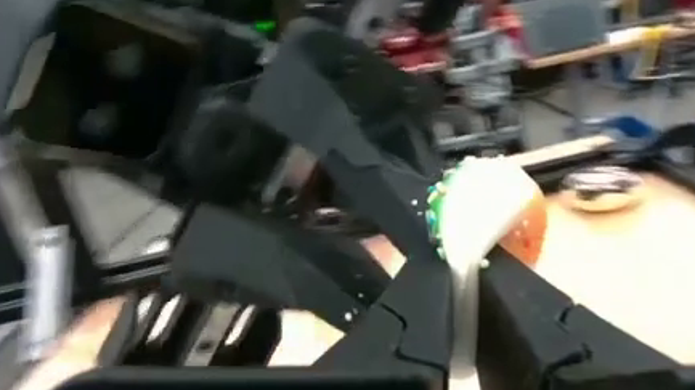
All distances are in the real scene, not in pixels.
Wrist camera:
Determine the distance from the spot at pixel (352, 267) to the spot at pixel (461, 280).
Answer: 4.8 centimetres
If I'm looking through this camera, how far away is the spot at pixel (337, 129)?
Answer: 13.2 centimetres
Which is nearer to the camera, would you say: the spot at pixel (583, 292) or the spot at pixel (493, 24)?
Answer: The spot at pixel (583, 292)
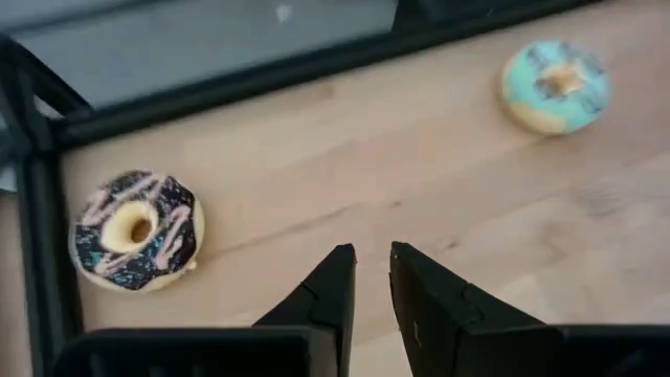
Determine the distance from the spot at pixel (338, 156) to the spot at pixel (625, 211).
Answer: 24.3 centimetres
If I'm looking through this camera, how far away is the spot at pixel (625, 211)?
Answer: 27.9 centimetres
